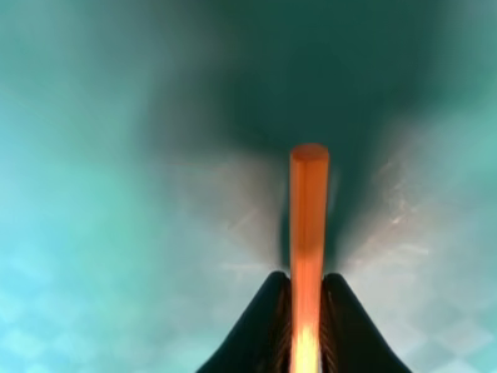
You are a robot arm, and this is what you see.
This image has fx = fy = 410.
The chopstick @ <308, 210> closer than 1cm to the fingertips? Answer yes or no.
No.
